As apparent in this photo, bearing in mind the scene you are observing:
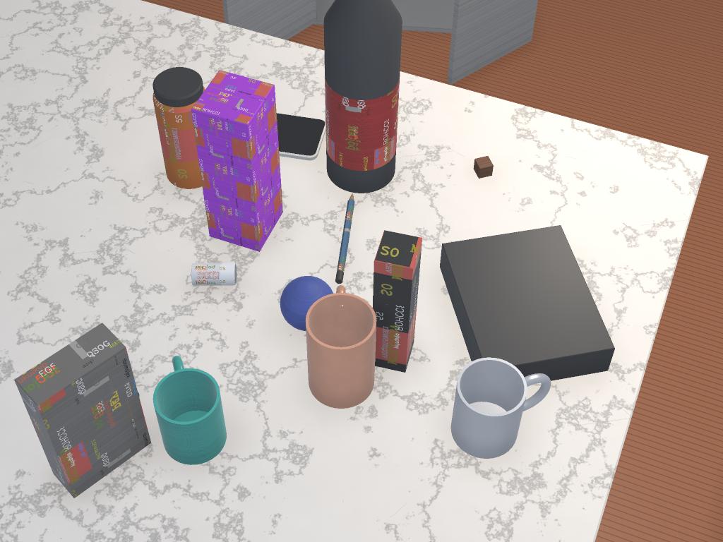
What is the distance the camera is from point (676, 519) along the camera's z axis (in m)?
1.810

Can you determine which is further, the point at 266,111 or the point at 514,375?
the point at 266,111

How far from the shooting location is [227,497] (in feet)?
3.650

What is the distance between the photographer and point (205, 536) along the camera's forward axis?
3.560 feet

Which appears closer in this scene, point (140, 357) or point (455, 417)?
point (455, 417)

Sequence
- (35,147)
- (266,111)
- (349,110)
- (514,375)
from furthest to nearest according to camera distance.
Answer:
1. (35,147)
2. (349,110)
3. (266,111)
4. (514,375)

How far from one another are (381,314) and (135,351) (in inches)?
11.35

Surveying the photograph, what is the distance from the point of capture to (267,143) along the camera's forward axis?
1.233 m

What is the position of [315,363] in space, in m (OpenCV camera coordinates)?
(-0.048, 0.095, 1.135)

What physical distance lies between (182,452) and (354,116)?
1.433 feet

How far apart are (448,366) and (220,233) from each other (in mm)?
322

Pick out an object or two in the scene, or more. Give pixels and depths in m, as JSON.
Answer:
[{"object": "jar", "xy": [178, 123], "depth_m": 1.291}, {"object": "box", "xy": [526, 303], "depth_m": 1.218}]

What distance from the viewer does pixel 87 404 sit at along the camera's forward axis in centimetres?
102.8

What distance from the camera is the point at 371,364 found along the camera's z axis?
45.21 inches

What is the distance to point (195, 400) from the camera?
1.157 m

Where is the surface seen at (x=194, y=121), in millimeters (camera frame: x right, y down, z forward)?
(-180, -161, 1187)

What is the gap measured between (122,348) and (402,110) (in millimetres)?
612

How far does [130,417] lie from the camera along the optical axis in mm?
1094
